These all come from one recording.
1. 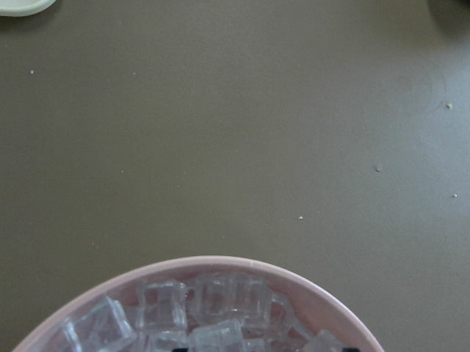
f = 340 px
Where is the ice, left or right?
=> Left.
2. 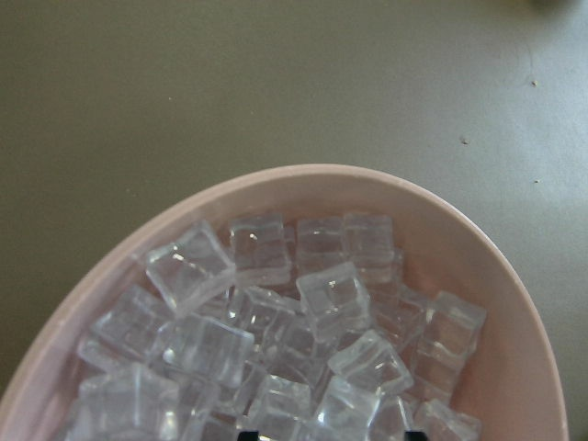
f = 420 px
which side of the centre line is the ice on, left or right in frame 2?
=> Left.
